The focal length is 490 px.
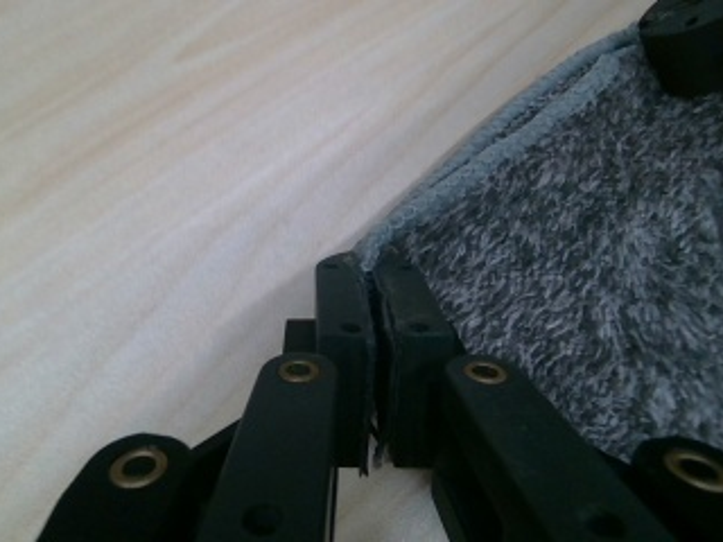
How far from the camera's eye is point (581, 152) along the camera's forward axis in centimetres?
14.2

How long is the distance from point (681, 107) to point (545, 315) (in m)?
0.080

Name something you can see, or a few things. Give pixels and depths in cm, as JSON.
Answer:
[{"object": "towel", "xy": [608, 294], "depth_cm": 12.5}]

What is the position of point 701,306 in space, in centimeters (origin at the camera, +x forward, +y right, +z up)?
(12.5, 8.2, -0.9)

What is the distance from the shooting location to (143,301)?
125 millimetres

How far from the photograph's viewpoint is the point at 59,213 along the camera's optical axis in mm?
132

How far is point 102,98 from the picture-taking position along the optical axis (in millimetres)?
147

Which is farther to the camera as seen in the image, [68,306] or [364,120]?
[364,120]

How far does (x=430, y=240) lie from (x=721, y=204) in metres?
0.083

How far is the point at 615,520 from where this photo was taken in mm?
50

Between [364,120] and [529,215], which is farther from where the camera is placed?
[364,120]

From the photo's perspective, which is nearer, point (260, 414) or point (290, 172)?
point (260, 414)

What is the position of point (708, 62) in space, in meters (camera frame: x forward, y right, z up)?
(0.117, 0.078, 0.047)

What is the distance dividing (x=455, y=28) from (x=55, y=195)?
0.140m

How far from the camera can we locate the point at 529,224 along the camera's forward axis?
0.132m

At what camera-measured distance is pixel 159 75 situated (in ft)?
0.500

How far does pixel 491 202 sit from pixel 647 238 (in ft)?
0.139

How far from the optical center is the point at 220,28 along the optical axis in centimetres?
16.2
